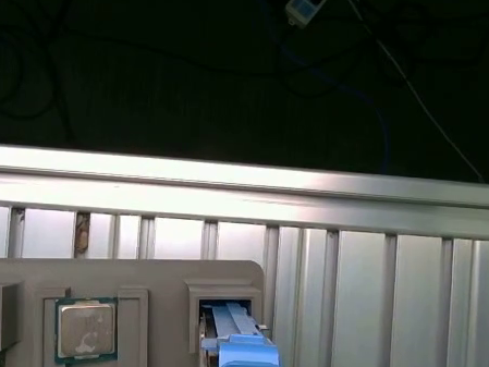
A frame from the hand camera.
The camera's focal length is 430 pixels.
### Tell me the distance from the viewpoint to the processor chip @ (84, 327). Measure in mm.
251

### How wide is the processor chip @ (84, 327), so I know how far to open the claw (mm)?
33

